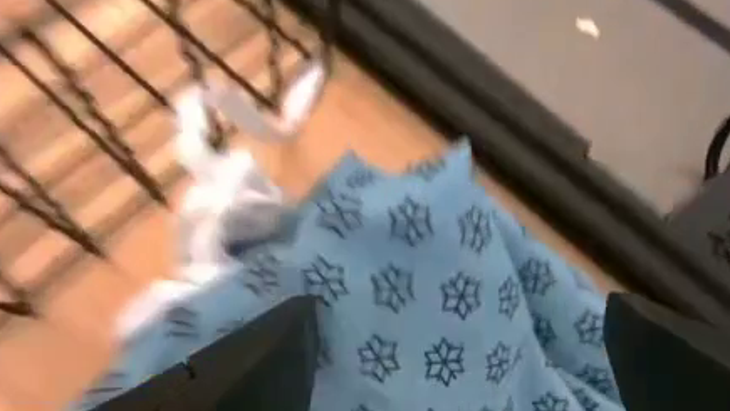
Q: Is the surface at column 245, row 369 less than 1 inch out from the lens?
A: No
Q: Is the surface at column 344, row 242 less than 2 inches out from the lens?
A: No
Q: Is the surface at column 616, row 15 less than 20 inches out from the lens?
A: No
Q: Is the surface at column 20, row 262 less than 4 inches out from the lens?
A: No
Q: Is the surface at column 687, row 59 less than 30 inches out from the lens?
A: No
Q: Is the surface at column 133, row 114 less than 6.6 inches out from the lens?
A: No
